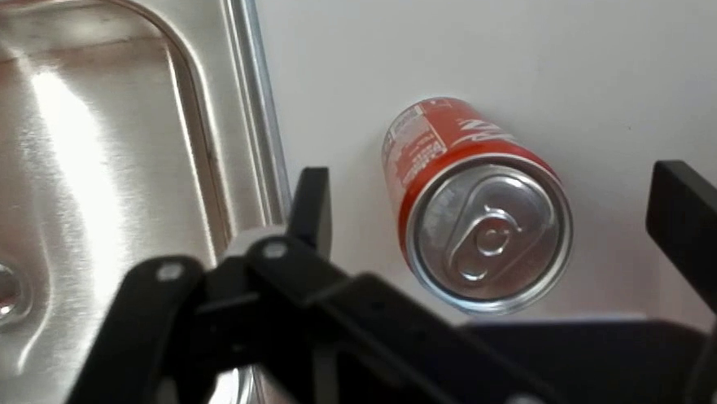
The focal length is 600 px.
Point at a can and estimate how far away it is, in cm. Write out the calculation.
Pixel: (475, 192)
Edge pixels: (397, 221), (560, 185)
Apparent span = sqrt((560 - 397)^2 + (221 - 185)^2) = 167 px
True span ≈ 5.6 cm
Distance = focal length * true span / apparent span = 600 * 5.6 / 167 = 20.1 cm
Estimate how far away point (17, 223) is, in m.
0.296
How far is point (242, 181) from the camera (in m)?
0.286
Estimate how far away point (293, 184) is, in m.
0.294
